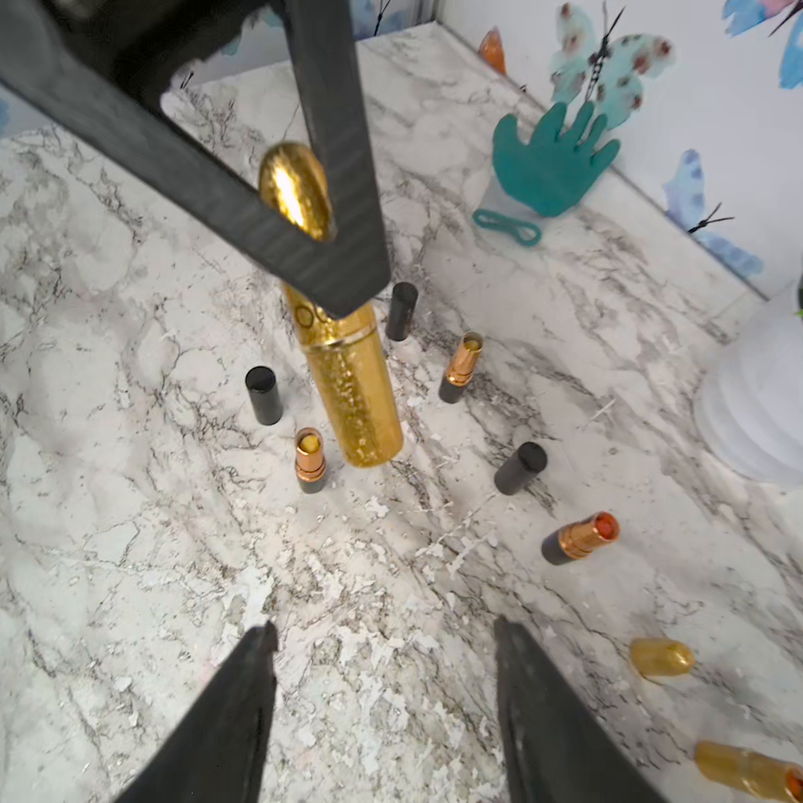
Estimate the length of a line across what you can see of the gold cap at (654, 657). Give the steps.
Physical span ≈ 3.5 cm
Opposite edges: (631, 657), (693, 657)
Span in pixels = 693 - 631 = 62 px
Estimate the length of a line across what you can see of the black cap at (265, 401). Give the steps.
Physical span ≈ 4.1 cm
Opposite edges: (256, 366), (271, 424)
Span in pixels = √((271 - 256)² + (424 - 366)²) = 60 px
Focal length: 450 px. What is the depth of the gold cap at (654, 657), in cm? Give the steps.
Distance from the camera = focal length · physical span / span in pixels = 450 · 3.5 / 62 = 25.4 cm
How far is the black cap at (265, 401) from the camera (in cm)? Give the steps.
Distance from the camera = focal length · physical span / span in pixels = 450 · 4.1 / 60 = 30.7 cm
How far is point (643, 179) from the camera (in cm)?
51.8
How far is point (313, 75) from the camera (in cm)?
7.0
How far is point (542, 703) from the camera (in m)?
0.074
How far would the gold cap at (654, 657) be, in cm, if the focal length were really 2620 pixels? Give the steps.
Distance from the camera = focal length · physical span / span in pixels = 2620 · 3.5 / 62 = 147.9 cm
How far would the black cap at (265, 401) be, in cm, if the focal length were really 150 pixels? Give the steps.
Distance from the camera = focal length · physical span / span in pixels = 150 · 4.1 / 60 = 10.2 cm
